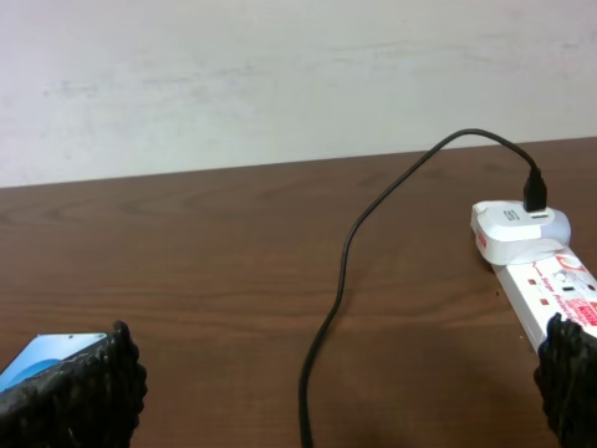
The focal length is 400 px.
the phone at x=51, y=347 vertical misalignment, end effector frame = 16.8 cm down
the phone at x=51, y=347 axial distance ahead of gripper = 19.3 cm
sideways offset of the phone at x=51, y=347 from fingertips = 24.2 cm to the left
